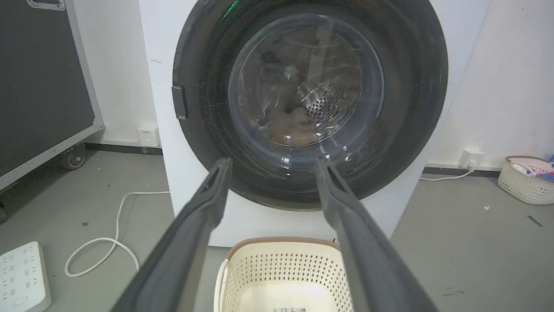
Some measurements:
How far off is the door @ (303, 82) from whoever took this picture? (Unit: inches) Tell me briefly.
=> The z-distance from the camera to the door @ (303, 82) is 17.6 inches.
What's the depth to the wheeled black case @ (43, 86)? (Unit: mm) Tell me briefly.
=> The depth of the wheeled black case @ (43, 86) is 734 millimeters.
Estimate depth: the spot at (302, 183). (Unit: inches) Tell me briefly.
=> The spot at (302, 183) sits 18.4 inches from the camera.
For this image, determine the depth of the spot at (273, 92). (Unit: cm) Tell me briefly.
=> Measured from the camera, the spot at (273, 92) is 45.6 centimeters away.
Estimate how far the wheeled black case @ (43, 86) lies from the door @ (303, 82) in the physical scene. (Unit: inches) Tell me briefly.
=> The Euclidean distance from the door @ (303, 82) to the wheeled black case @ (43, 86) measures 38.3 inches.
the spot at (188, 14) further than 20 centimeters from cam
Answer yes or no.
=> yes
